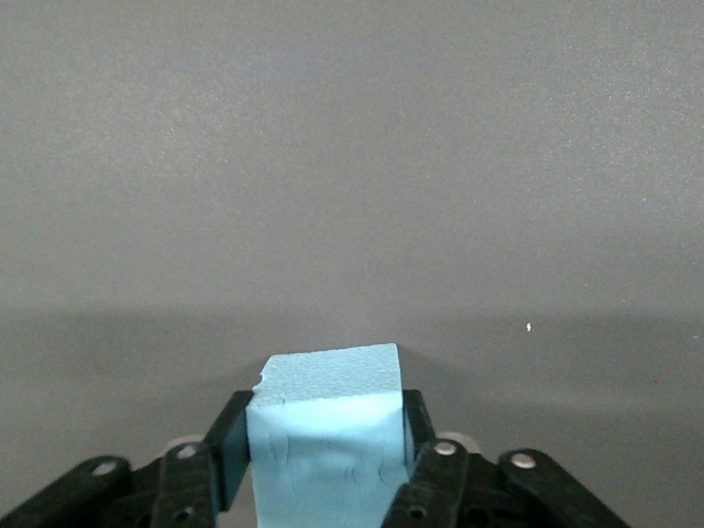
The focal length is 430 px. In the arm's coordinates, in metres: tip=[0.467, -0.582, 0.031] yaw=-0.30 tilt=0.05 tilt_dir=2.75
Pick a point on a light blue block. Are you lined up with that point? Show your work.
Light blue block: pixel (328, 441)
Where the gripper would land: (328, 429)
Offset right in the image ≈ 0.001 m
Offset up in the image ≈ 0.006 m, ignoring height (the point only appears below the landing spot because of the viewpoint)
Image right, in the arm's axes = (cos(yaw), sin(yaw)) = (cos(-0.30), sin(-0.30)) = (0.955, -0.296)
Image up, in the arm's axes = (-sin(yaw), cos(yaw)) = (0.296, 0.955)
Move = offset right · image right + offset up · image up = 0.001 · (0.955, -0.296) + 0.006 · (0.296, 0.955) = (0.003, 0.005) m
New position = tip + move = (0.467, -0.582) + (0.003, 0.005) = (0.470, -0.577) m
Length of the move = √(0.003² + 0.005²) = 0.006 m
Lined up (within 0.02 m)? 0.006 < 0.02, so yes
